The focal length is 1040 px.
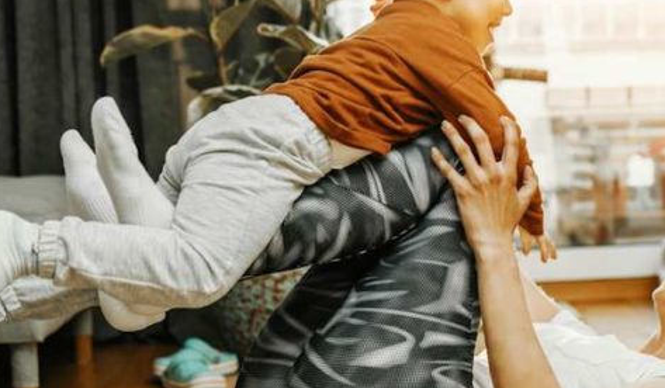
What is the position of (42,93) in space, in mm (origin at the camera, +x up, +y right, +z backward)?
(299, -856, -3252)

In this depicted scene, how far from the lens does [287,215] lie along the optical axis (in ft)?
4.57

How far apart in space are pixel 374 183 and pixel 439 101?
143 millimetres

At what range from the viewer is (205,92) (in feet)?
9.42

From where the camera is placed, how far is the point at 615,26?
374 cm

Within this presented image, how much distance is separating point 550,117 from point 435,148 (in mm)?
2431

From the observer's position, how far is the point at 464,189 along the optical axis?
140cm

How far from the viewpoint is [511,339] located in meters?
1.34

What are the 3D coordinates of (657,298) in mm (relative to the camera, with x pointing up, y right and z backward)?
(-172, 531, -1652)

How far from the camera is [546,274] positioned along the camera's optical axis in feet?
12.0

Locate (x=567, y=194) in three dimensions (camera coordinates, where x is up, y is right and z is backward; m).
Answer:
(0.00, 0.87, -3.80)

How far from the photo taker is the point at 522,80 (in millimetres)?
3336

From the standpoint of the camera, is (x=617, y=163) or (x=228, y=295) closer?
(x=228, y=295)

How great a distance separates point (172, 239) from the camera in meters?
1.31

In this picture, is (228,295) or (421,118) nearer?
(421,118)

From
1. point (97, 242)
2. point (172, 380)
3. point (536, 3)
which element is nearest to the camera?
point (97, 242)

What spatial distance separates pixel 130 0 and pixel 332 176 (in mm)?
2021

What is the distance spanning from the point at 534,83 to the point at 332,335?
251 cm

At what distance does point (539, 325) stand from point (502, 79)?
1.66m

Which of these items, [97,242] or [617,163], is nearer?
[97,242]

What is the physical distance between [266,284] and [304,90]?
1383 mm

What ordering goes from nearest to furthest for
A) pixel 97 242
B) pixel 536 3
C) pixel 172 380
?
1. pixel 97 242
2. pixel 172 380
3. pixel 536 3

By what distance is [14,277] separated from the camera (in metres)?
1.29
